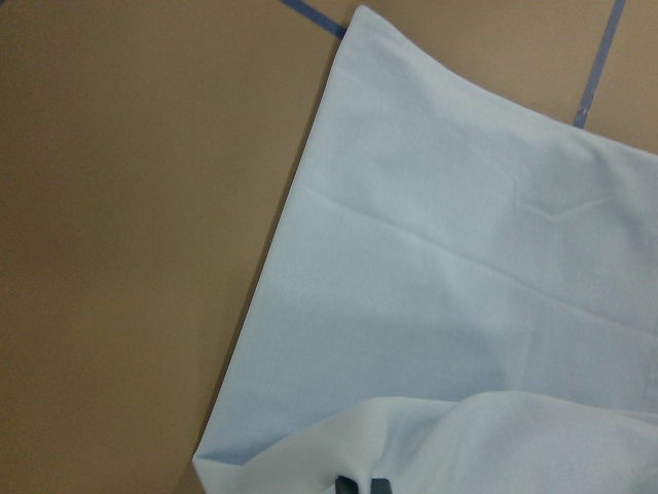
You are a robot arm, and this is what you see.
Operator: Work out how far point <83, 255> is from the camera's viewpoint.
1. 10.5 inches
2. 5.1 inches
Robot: 1. 10.5 inches
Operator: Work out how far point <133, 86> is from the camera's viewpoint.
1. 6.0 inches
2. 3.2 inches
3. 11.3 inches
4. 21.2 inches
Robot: 3. 11.3 inches
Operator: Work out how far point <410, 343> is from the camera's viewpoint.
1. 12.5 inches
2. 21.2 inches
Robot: 1. 12.5 inches
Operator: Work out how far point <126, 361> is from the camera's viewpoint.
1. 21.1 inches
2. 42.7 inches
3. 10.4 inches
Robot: 3. 10.4 inches
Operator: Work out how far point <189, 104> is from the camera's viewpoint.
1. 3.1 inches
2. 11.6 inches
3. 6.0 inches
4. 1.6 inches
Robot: 2. 11.6 inches
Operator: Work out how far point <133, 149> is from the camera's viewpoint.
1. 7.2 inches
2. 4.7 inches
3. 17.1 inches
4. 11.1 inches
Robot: 4. 11.1 inches
